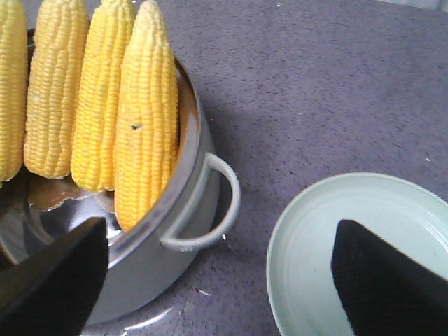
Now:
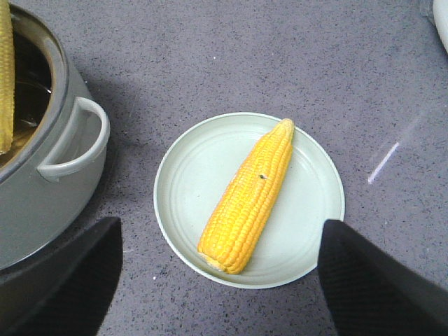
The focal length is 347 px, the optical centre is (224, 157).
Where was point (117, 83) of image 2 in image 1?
[230, 114]
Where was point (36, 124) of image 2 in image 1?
hidden
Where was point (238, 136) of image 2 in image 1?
[368, 200]
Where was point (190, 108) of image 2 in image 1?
[309, 154]
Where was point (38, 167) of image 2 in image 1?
[162, 239]
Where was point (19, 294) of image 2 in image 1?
on the gripper
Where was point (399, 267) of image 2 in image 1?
on the gripper
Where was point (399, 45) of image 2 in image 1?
out of view
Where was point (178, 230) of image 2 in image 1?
[290, 312]
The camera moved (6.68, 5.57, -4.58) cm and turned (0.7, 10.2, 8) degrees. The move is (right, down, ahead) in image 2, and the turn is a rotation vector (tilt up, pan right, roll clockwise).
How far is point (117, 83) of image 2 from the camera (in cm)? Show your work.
Match in image 1: (230, 114)
Lens distortion: small
Corrected for the turn = (230, 114) rotated by (-0.7, -10.2, -8) degrees = (162, 122)
Parallax in x = 162 - 117 = 45 px
Pixels from centre = 162 - 224 = -62 px
Depth = (focal length * move right - pixels from centre * move ahead) / parallax = (347 * 6.68 - (-62) * (-4.58)) / 45 = (2317.96 - 283.96) / 45 = 2034 / 45 = 45.2 cm
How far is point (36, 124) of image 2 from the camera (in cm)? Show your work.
Match in image 1: hidden, so can't triangulate
Depth ~ 38.0 cm
